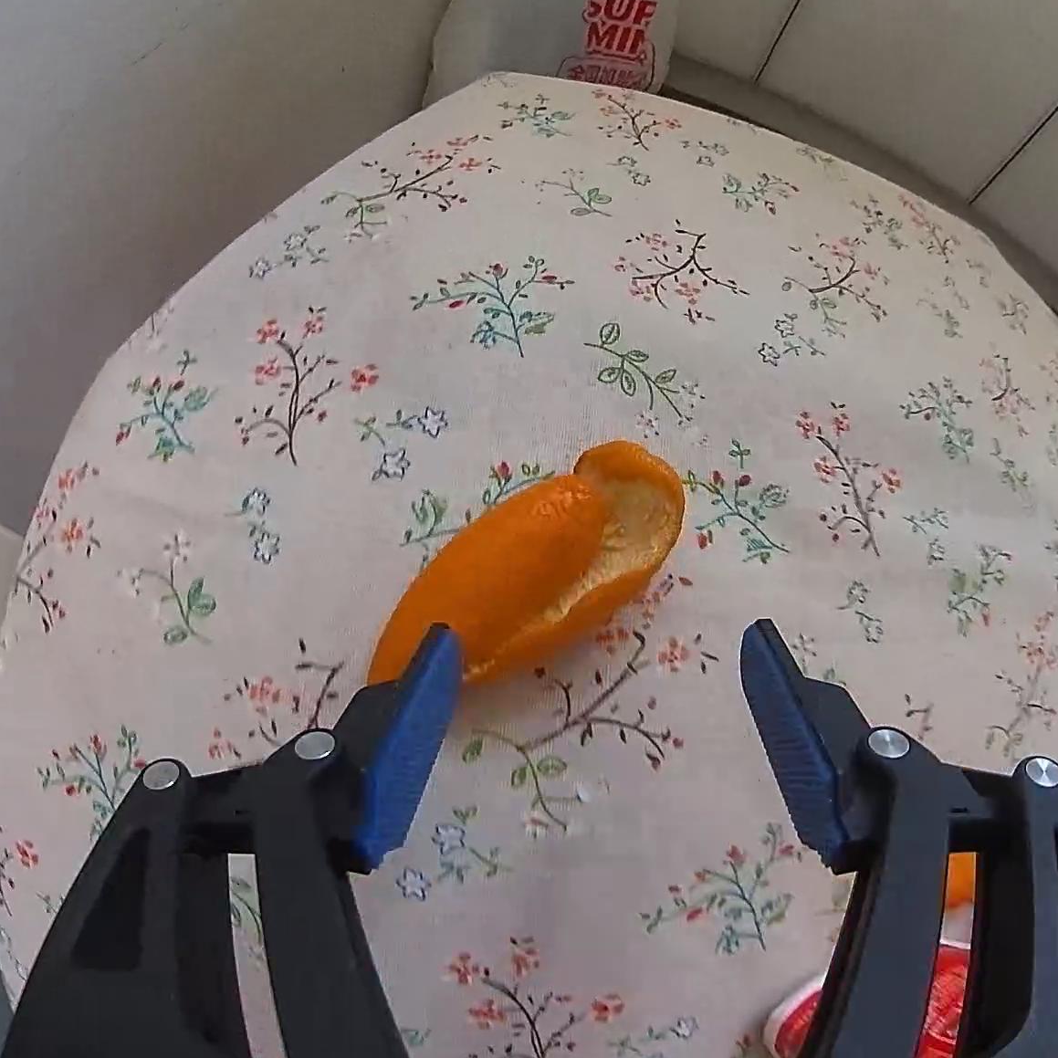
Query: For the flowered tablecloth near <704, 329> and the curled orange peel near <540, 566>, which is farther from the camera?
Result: flowered tablecloth
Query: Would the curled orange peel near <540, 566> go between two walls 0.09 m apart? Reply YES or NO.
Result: YES.
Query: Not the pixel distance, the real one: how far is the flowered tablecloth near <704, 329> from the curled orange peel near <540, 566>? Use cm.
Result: 12.2
